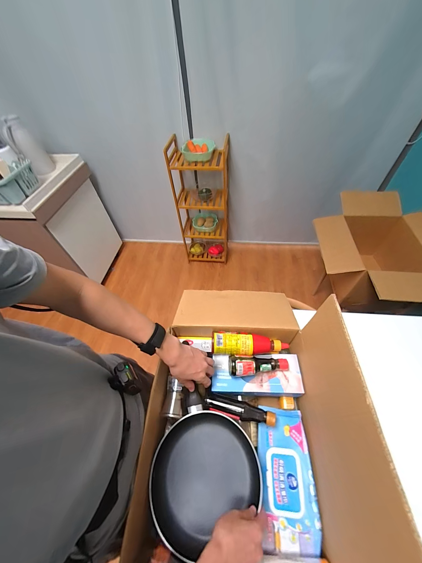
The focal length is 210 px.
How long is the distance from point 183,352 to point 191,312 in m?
0.202

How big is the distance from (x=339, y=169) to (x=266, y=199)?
23.76 inches

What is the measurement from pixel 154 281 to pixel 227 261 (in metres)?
0.756

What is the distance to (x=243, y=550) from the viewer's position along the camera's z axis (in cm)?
35.5

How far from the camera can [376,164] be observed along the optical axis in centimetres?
149.1

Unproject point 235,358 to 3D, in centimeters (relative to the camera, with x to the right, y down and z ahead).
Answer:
(6.8, 20.9, 57.4)

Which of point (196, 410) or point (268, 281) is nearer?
point (196, 410)

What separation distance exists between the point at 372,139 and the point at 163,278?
6.317 ft

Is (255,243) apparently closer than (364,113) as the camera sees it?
No

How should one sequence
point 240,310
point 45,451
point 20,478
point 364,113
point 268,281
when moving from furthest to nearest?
point 268,281
point 364,113
point 240,310
point 45,451
point 20,478

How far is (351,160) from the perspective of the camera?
152.5 cm

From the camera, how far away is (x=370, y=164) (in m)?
1.504

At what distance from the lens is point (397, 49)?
1000mm

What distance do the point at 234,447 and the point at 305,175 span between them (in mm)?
1926

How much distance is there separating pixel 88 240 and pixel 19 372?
7.325 feet

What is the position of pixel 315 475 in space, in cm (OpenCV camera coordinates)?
(23.8, 44.3, 48.3)

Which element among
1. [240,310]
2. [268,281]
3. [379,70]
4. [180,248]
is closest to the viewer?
[240,310]

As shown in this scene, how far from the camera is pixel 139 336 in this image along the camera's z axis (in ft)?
1.402

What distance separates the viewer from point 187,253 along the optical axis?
2116 mm

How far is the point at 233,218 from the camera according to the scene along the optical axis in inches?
85.29

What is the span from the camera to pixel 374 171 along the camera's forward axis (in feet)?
5.023

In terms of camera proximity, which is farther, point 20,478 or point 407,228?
point 407,228

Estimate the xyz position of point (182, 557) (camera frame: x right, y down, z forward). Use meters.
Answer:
(-0.054, 0.522, 0.402)
